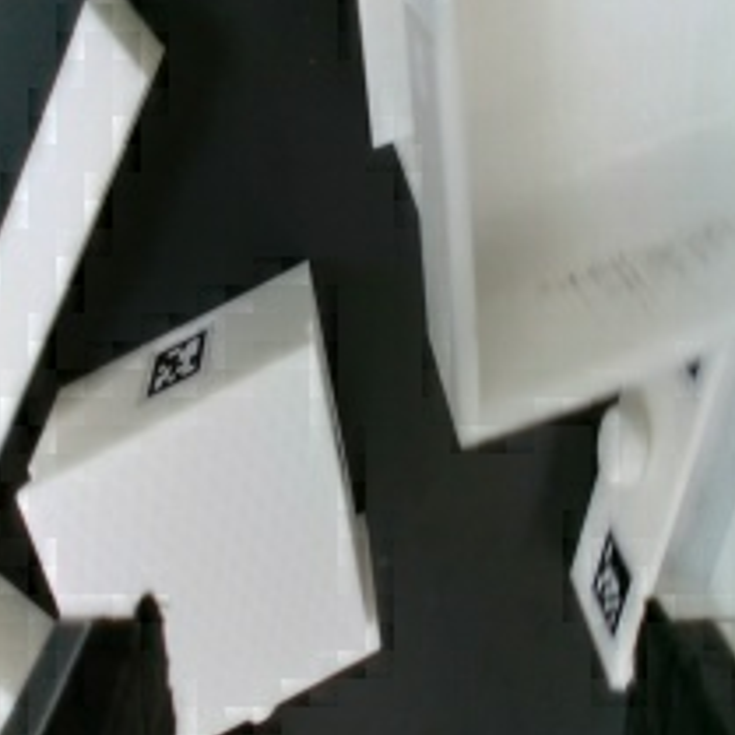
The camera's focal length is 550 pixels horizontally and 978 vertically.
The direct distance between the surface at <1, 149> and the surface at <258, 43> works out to 9 cm.
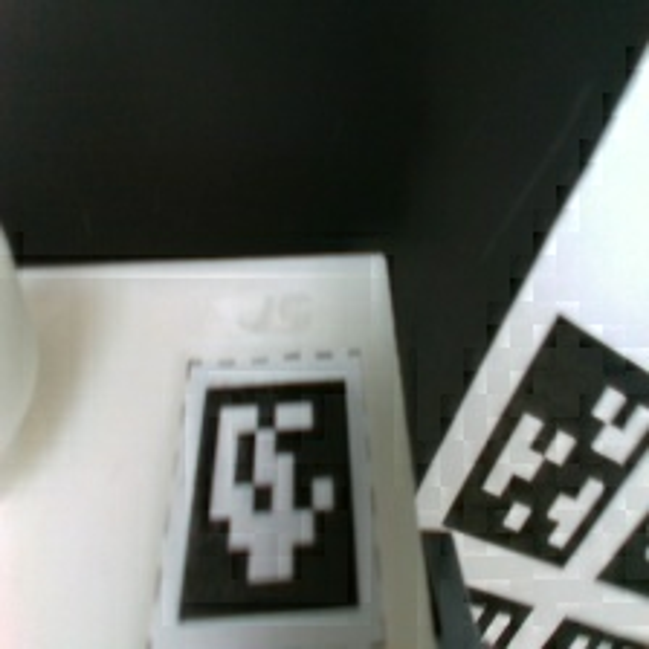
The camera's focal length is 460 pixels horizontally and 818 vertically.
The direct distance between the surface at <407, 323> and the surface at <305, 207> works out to 3 cm.
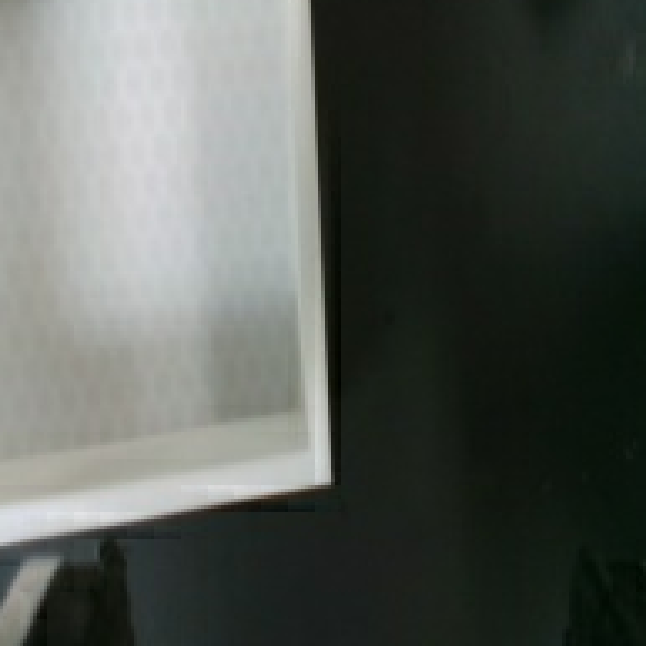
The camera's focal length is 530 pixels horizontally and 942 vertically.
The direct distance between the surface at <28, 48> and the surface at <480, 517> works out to 16 cm.
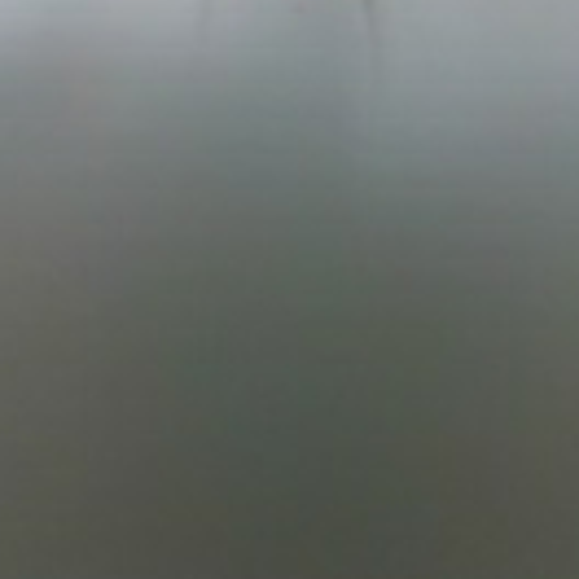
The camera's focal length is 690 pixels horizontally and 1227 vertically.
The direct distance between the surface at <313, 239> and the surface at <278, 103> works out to 3 cm.
